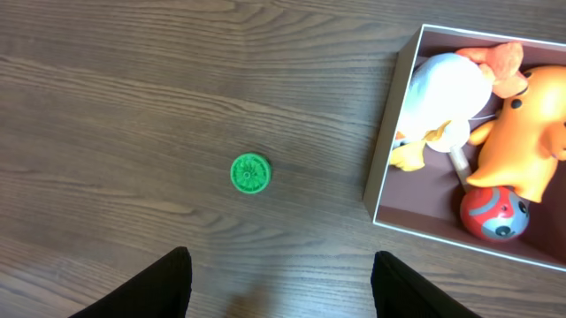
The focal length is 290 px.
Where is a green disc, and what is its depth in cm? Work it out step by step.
Pixel: (250, 171)
Opposite edges: (231, 173), (271, 173)
Size in the image = 271 − 231 = 40 px
Actual size ≈ 5.1 cm
Distance from the camera = focal length × actual size / size in the image = 290 × 5.1 / 40 = 37.0 cm
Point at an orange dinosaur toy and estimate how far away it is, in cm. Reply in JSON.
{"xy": [523, 137], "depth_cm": 28.1}
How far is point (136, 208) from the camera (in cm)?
41.6
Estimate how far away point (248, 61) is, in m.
0.37
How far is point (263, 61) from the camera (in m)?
0.37
